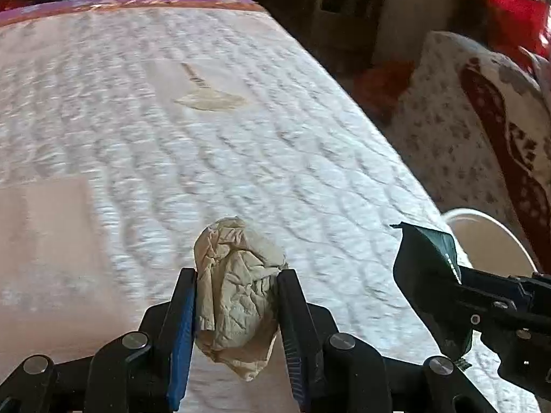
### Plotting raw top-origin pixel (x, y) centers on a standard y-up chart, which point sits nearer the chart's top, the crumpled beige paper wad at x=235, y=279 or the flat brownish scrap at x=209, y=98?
the crumpled beige paper wad

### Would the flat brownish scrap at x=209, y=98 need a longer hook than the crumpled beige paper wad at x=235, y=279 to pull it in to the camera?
yes

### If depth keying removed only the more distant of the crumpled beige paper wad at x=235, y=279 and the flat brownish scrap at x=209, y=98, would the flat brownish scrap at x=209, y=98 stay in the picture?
no

